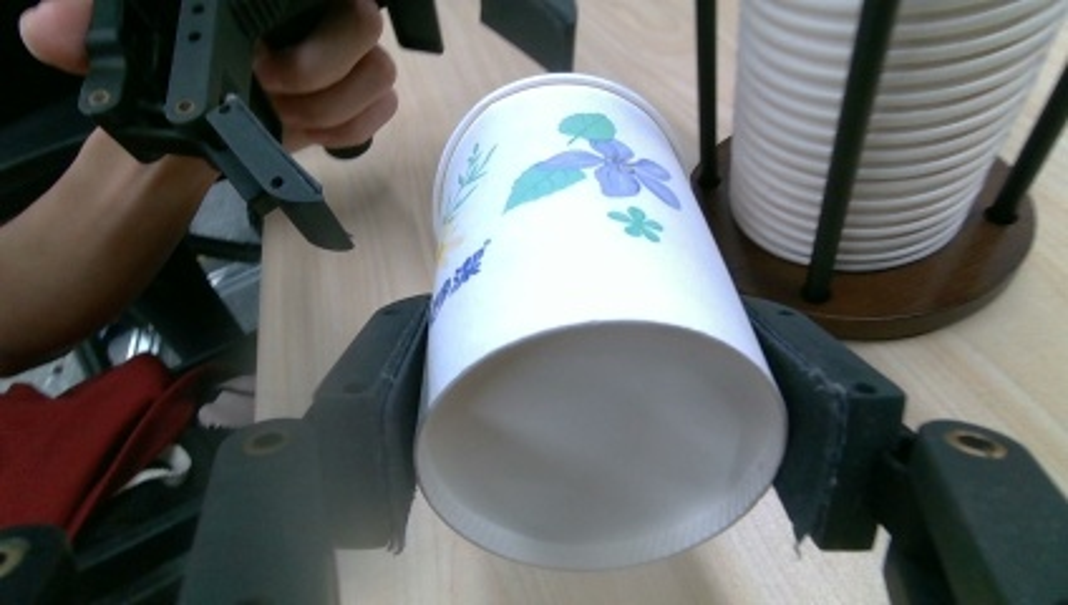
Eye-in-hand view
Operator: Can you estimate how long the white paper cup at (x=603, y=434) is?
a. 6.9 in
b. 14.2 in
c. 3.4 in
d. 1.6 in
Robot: c.
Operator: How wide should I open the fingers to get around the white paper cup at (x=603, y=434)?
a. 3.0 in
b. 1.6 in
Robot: b.
